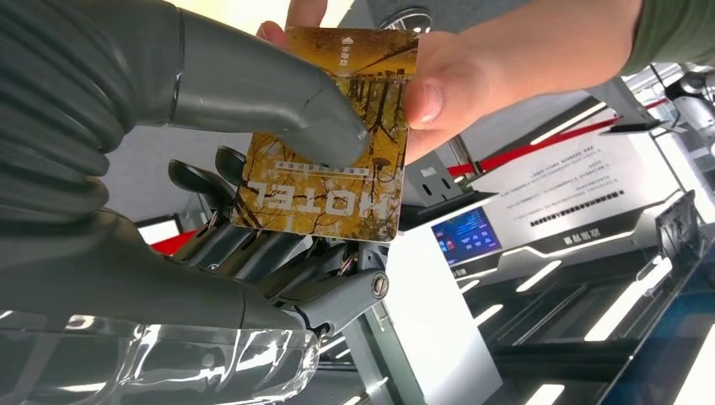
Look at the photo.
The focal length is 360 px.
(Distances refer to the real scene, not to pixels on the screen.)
Length of the straight line joining the spot at [158, 234] and the spot at [606, 365]?
3.90 m
Need to know the nearer one: the spot at [438, 279] or the spot at [713, 207].
the spot at [438, 279]
Along the viewing direction, how far away is the spot at [644, 220]?
5.33 m
Looking at this photo, is the spot at [147, 165] farther from the camera than the spot at [158, 234]? Answer yes or no.
no
Could you estimate how far the spot at [606, 365] is from the camera?
3.03 m
what depth is the spot at [683, 338] at
2.90 m
Could you work out the distance between the spot at [644, 220] and the spot at [713, 207]?
0.78 m
